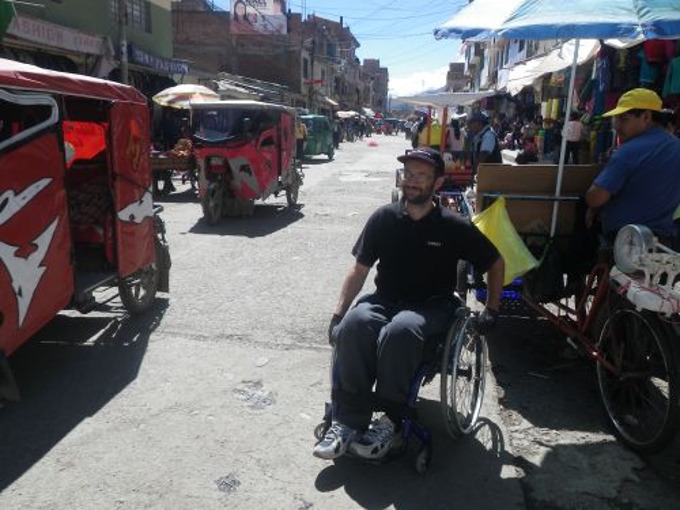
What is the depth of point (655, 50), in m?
6.680
